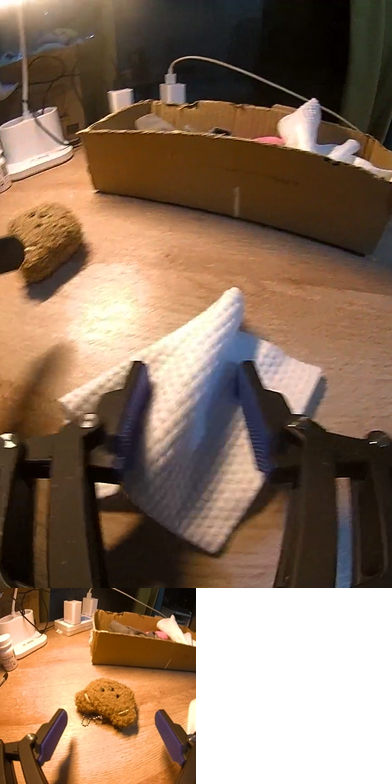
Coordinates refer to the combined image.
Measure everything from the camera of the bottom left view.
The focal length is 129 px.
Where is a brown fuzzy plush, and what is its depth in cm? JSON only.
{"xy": [105, 702], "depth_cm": 14.1}
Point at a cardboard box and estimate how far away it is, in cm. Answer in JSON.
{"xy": [144, 652], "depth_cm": 21.0}
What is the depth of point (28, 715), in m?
0.14
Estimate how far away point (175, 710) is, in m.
0.18
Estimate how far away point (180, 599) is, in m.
1.32
